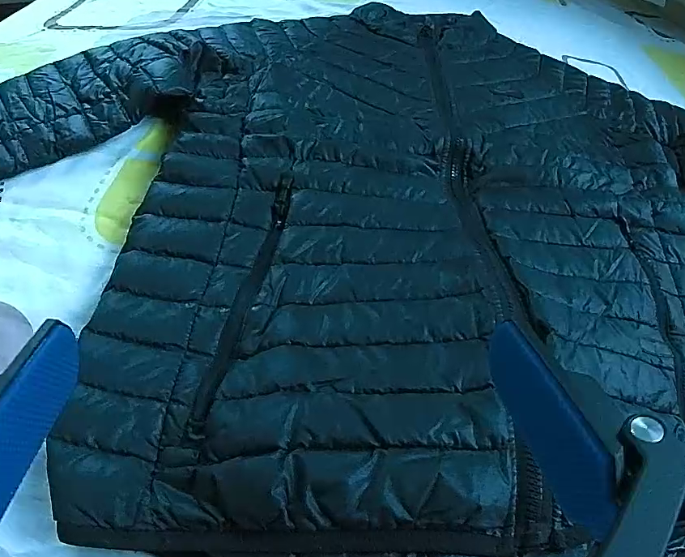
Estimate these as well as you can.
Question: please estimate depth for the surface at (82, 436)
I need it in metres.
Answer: 0.233 m.

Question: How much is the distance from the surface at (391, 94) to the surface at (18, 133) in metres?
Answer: 0.385 m.

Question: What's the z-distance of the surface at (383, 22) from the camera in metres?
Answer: 0.613 m.

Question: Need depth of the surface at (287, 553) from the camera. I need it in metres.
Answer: 0.203 m.

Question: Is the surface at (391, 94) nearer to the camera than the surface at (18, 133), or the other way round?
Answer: The surface at (18, 133).

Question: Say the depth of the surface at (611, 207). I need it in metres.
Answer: 0.403 m.

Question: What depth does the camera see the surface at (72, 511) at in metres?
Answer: 0.202 m.

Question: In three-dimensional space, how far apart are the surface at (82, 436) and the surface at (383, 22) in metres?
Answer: 0.608 m.

